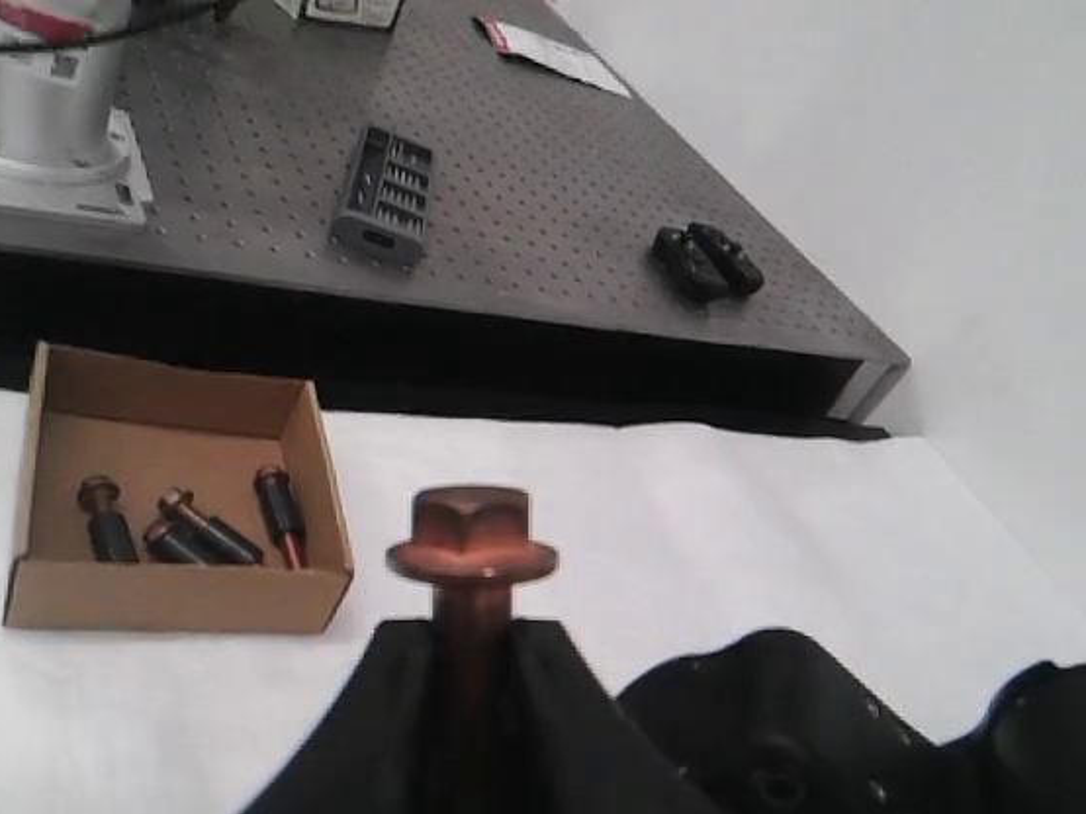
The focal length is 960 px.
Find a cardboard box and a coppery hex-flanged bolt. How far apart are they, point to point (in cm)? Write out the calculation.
Cardboard box: pixel (153, 425), depth ≈ 56.2 cm
Coppery hex-flanged bolt: pixel (470, 548), depth ≈ 10.9 cm
Difference across the image ≈ 18.1 cm
Depth difference = 56.2 − 10.9 = 45.3 cm
Total distance = √(difference across the image² + depth difference²) = √(18.1² + 45.3²) = 48.8 cm
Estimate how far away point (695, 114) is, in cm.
126.1
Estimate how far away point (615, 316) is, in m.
0.79
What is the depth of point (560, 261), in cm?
83.1
